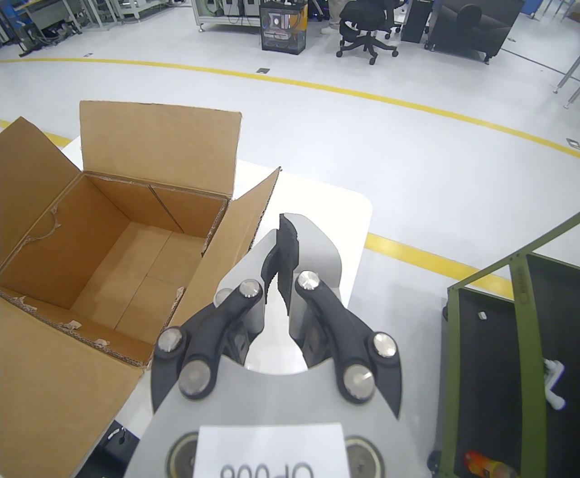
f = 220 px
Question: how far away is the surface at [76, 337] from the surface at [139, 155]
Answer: ~27 cm

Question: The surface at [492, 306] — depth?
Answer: ~83 cm

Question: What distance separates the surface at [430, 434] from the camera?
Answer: ~72 cm

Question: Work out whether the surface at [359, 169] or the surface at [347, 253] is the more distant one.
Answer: The surface at [359, 169]

